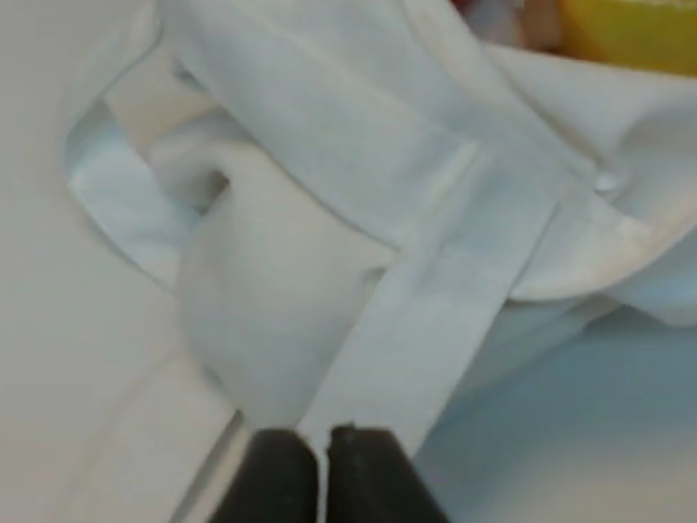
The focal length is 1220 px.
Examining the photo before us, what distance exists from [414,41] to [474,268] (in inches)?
2.03

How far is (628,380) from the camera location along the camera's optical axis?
0.342 m

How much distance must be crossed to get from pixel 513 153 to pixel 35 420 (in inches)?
5.60

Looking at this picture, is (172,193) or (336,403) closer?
(336,403)

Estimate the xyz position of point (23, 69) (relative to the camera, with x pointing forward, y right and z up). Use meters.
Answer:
(0.434, -0.117, 0.069)

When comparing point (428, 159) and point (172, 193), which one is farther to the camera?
point (172, 193)

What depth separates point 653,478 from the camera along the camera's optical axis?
0.316 m

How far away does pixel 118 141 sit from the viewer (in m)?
0.356

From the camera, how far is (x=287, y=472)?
0.104 m

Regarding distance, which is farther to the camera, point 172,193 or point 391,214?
point 172,193

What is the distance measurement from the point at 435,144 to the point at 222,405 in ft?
0.329

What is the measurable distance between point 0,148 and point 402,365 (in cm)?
19.1

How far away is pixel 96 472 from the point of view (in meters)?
0.302

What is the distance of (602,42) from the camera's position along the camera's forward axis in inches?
11.40

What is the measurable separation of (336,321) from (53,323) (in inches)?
4.07

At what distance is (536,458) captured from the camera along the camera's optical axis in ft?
1.039

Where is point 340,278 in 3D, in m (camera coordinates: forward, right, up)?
(0.274, -0.002, -0.004)

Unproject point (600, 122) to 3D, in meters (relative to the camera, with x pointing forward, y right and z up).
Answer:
(0.259, 0.053, 0.029)

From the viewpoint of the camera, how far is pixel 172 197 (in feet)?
1.127

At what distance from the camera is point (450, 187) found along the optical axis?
0.860 feet

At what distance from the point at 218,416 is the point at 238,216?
0.194 feet
